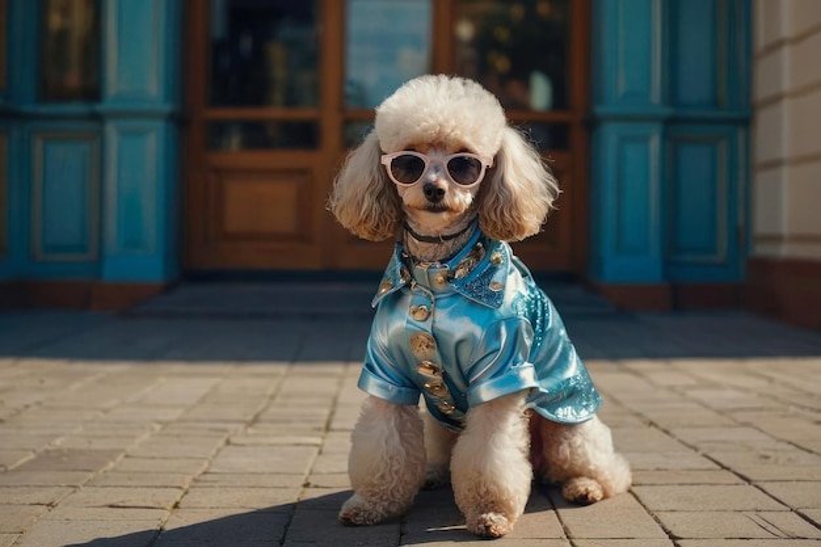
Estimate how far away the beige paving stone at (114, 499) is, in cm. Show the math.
Edge pixels: (67, 497), (180, 499)
Actual span: about 32.8 cm
Span in the image = sqrt((180 - 67)^2 + (499 - 497)^2) = 113 px
Focal length: about 1010 px
Distance = focal length * actual span / span in the image = 1010 * 32.8 / 113 = 293.2 cm
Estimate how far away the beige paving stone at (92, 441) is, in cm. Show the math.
Edge pixels: (59, 439), (140, 440)
Actual span: about 29.5 cm
Span in the image = sqrt((140 - 59)^2 + (440 - 439)^2) = 81 px
Distance = focal length * actual span / span in the image = 1010 * 29.5 / 81 = 367.8 cm
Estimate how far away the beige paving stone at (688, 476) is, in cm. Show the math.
Edge pixels: (633, 477), (737, 476)
Actual span: about 32.6 cm
Span in the image = sqrt((737 - 633)^2 + (477 - 476)^2) = 104 px
Distance = focal length * actual span / span in the image = 1010 * 32.6 / 104 = 316.6 cm
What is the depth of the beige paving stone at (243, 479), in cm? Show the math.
Edge pixels: (195, 479), (304, 479)
Actual span: about 34.3 cm
Span in the image = 304 - 195 = 109 px
Distance = focal length * actual span / span in the image = 1010 * 34.3 / 109 = 317.8 cm
